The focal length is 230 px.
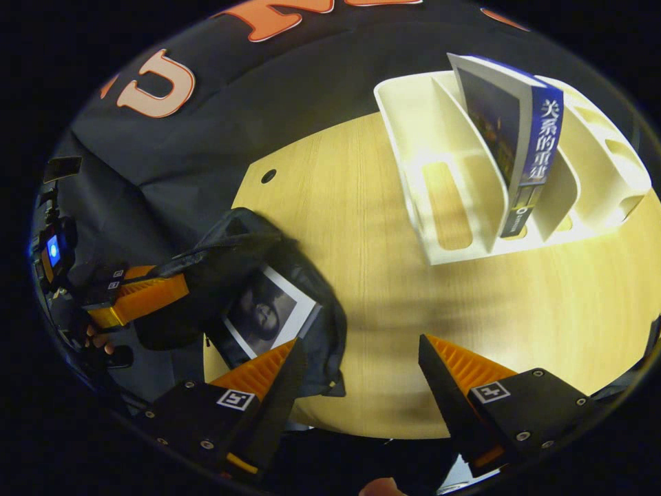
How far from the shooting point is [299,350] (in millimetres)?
139

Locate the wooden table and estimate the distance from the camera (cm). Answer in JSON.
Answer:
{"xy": [393, 289], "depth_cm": 28.5}

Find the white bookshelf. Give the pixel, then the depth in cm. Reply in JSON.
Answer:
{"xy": [462, 207], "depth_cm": 27.3}

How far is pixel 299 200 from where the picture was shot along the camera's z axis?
0.467 m

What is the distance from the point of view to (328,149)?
1.638 feet

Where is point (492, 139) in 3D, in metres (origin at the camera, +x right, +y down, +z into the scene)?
(0.161, -0.130, 0.155)

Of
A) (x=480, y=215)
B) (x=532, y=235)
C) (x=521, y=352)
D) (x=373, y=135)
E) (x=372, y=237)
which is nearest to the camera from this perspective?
(x=521, y=352)

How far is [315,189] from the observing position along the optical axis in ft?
1.491

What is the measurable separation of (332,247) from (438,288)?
0.609 feet

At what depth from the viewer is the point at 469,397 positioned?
0.187ft

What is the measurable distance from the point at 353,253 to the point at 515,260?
0.779ft

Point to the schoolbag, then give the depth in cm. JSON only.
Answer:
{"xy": [326, 318], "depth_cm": 28.3}

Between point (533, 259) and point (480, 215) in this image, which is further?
point (480, 215)

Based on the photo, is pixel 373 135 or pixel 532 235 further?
pixel 373 135

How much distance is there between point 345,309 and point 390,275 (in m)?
0.086

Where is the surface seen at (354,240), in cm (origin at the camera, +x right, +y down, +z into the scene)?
(3.8, -1.3, 35.0)

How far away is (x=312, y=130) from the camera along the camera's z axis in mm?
557

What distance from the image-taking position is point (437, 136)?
0.283 m

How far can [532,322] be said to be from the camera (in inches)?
6.47

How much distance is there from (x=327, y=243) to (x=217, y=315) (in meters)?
0.256
